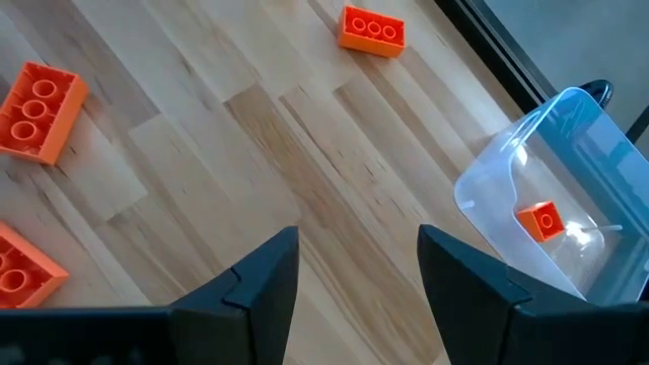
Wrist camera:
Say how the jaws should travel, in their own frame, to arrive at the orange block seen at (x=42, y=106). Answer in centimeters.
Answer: Left 20.8 centimeters, then up 2.7 centimeters, then forward 13.0 centimeters.
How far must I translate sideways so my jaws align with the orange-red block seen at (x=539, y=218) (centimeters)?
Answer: Right 19.2 centimeters.
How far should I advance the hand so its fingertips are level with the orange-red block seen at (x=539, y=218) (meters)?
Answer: 0.189 meters.
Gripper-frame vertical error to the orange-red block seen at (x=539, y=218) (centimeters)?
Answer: Down 8.7 centimeters.
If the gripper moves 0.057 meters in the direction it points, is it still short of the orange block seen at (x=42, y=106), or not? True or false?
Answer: True.
